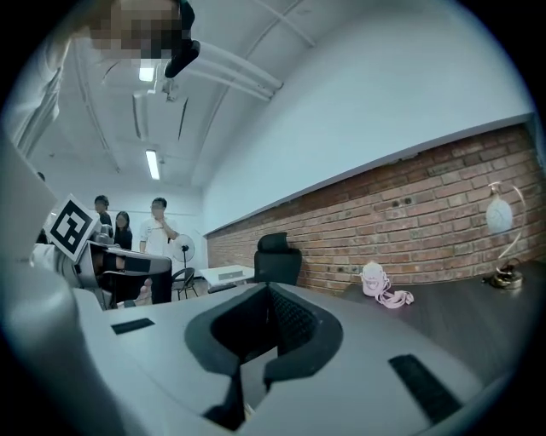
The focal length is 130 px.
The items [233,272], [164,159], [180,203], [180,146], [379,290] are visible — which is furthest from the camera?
[180,203]

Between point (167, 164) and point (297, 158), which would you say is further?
point (167, 164)

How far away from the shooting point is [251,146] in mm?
1479

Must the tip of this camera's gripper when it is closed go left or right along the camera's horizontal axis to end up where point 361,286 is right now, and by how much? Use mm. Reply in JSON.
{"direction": "right", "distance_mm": 528}

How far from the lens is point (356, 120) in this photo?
21.81 inches

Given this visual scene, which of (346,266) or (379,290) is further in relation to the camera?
(346,266)

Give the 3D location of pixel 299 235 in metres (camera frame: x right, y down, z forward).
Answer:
(0.239, 0.134, 1.035)

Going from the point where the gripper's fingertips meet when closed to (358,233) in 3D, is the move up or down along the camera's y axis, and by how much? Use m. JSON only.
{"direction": "down", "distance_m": 0.035}

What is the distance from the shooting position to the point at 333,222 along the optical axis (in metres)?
0.822

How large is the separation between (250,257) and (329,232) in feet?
3.626

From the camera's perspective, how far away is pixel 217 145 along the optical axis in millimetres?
2322

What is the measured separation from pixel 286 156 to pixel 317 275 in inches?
38.32

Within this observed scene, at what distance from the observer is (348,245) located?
72.7cm

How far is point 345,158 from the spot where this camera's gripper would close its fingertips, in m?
0.783

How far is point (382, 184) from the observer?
22.79 inches

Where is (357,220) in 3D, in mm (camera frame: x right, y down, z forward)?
(527, 11, 693)

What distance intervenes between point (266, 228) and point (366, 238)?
955mm

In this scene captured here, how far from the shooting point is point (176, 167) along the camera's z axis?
2.822 m

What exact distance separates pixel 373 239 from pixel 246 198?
51.00 inches

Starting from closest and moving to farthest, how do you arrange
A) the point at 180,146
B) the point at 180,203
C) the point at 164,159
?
the point at 180,146 → the point at 164,159 → the point at 180,203

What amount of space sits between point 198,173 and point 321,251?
3.648 meters

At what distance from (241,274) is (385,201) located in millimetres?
1242

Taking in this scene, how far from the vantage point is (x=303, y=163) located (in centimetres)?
86.4

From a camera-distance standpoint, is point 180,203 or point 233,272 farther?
point 180,203

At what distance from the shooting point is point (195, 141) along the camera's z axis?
2194 millimetres

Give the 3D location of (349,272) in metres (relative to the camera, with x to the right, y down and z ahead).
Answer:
(0.494, 0.339, 0.703)

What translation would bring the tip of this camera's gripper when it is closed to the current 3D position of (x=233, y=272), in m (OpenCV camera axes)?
(-0.335, 0.431, 0.997)
